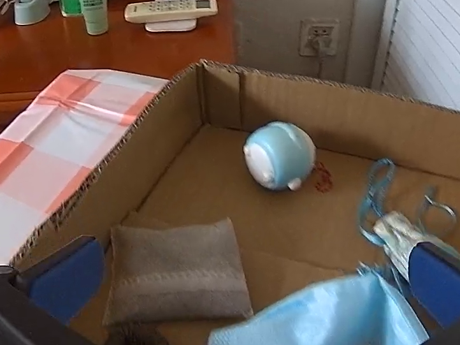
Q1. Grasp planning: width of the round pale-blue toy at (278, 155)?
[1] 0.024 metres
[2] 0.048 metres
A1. 2

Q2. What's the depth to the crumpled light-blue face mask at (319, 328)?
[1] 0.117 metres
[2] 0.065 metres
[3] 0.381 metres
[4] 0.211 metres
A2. 4

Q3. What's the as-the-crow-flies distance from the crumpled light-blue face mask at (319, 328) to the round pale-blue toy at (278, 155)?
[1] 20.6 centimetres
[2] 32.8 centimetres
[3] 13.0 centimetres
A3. 3

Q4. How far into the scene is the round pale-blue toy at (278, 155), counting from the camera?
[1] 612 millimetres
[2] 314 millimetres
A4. 2

